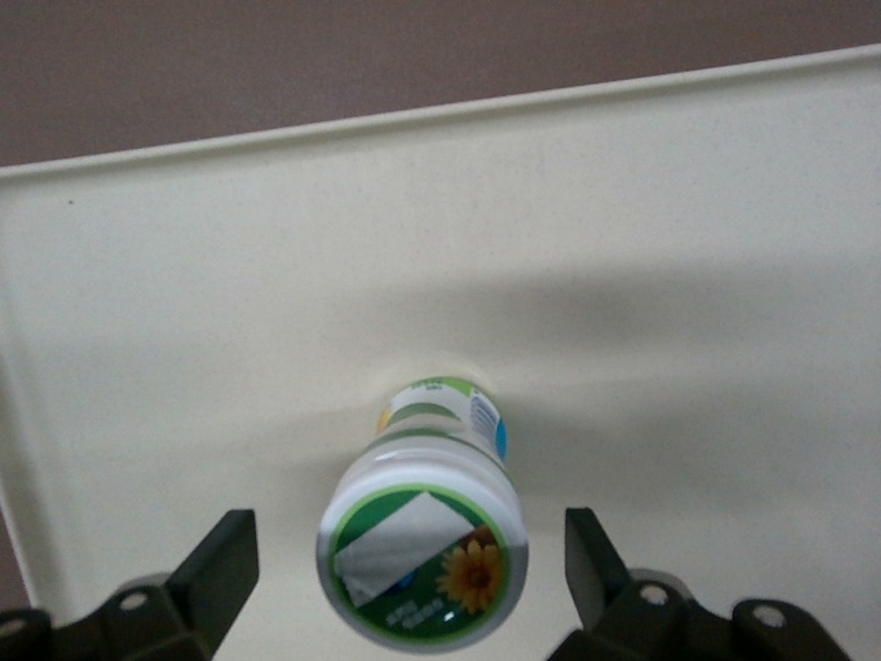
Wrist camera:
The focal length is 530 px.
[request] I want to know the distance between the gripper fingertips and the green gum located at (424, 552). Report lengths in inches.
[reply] 1.3 inches
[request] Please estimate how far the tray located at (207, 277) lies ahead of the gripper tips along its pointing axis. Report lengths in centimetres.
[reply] 6.5 centimetres
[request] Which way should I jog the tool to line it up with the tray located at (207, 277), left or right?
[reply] left
